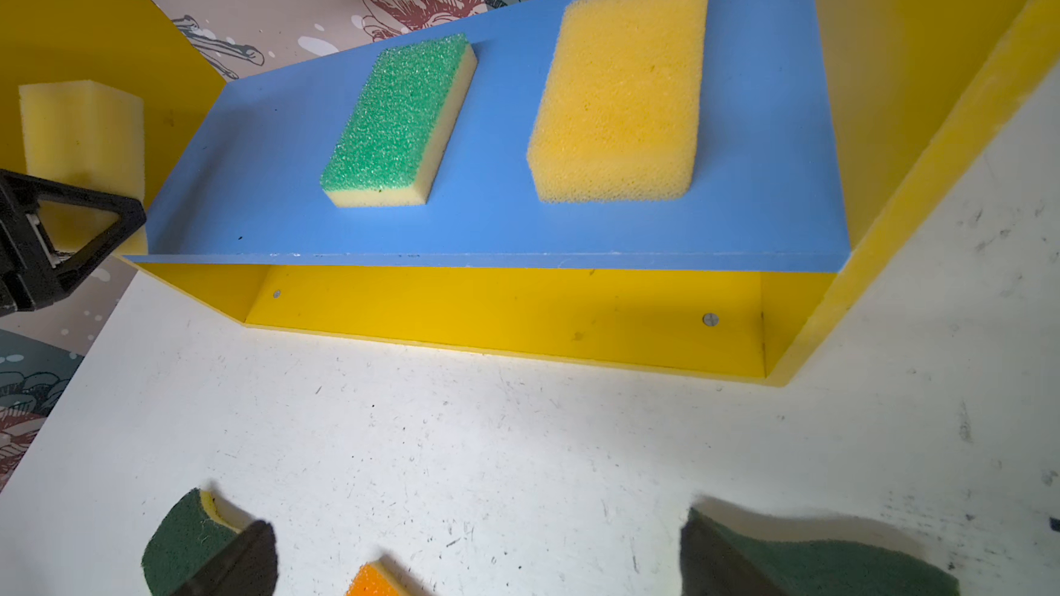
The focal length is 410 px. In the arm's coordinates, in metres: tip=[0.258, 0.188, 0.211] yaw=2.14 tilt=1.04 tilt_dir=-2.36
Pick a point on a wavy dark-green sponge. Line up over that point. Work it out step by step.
Wavy dark-green sponge: at (841, 584)
Spot straight below the gripper: (584, 555)
Offset right in the image ≈ 0.123 m
Offset up in the image ≈ -0.014 m
Image right, in the arm's axes = (cos(yaw), sin(yaw)) = (cos(2.14), sin(2.14)) = (-0.539, 0.842)
Image up, in the arm's axes = (-sin(yaw), cos(yaw)) = (-0.842, -0.539)
Move = offset right × image right + offset up × image up = 0.123 × (-0.539, 0.842) + (-0.014) × (-0.842, -0.539) = (-0.055, 0.111) m
New position = tip + move = (0.258, 0.188) + (-0.055, 0.111) = (0.203, 0.299) m
Distance to move = √((-0.055)² + 0.111²) = 0.124 m
Lined up already (within 0.02 m)? 0.124 ≥ 0.02, so no
